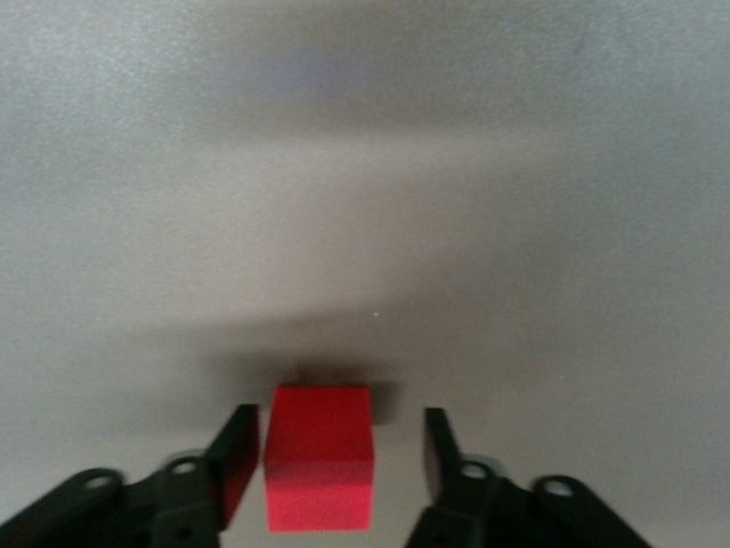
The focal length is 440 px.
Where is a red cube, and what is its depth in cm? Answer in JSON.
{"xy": [321, 453], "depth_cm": 13.9}
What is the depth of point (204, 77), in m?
0.114
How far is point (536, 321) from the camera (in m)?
0.153
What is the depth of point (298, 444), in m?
0.141
